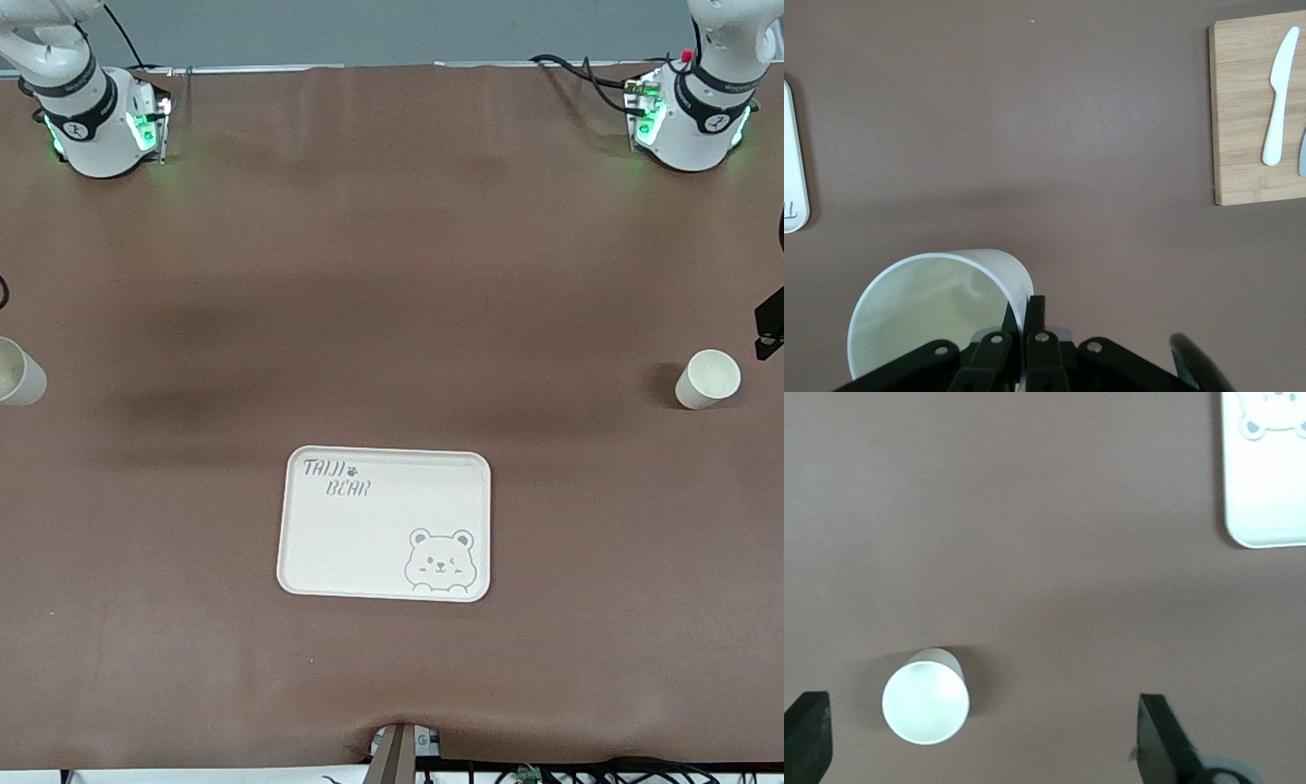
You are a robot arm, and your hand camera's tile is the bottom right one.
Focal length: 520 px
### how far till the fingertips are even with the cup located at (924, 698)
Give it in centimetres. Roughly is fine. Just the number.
30

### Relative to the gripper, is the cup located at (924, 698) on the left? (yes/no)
yes

